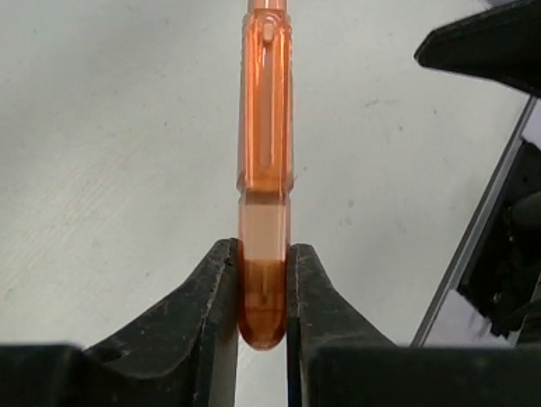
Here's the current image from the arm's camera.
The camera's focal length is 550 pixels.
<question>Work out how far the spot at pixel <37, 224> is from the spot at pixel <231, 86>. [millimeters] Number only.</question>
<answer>182</answer>
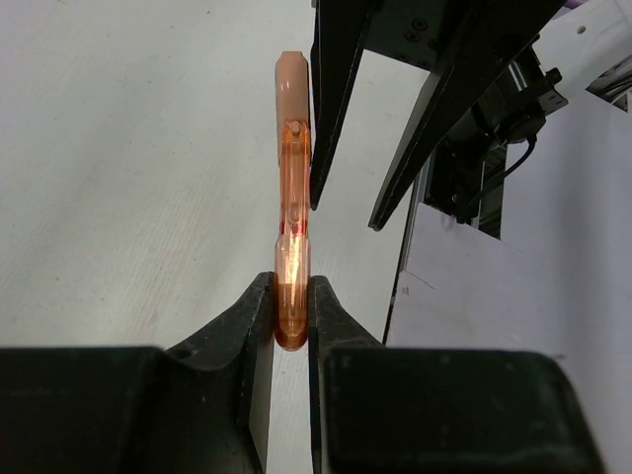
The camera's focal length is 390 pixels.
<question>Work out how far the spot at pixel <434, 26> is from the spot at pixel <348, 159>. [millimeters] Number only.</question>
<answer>297</answer>
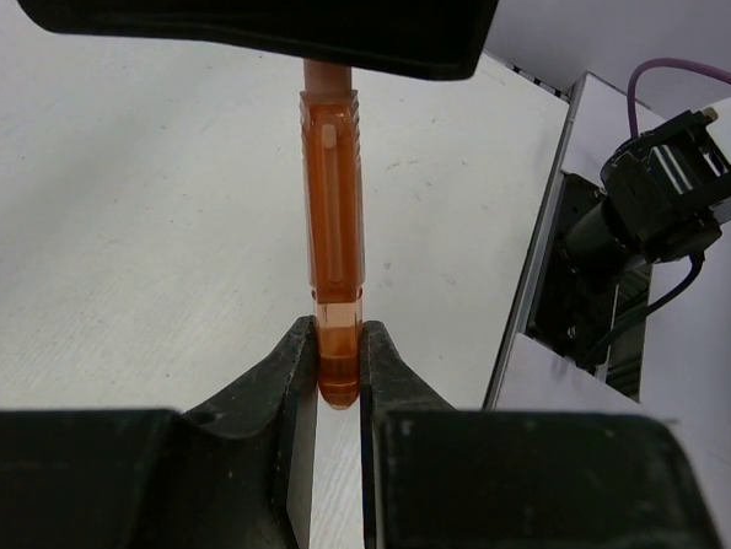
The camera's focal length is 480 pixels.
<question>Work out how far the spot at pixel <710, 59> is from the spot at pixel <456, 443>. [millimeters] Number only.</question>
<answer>681</answer>
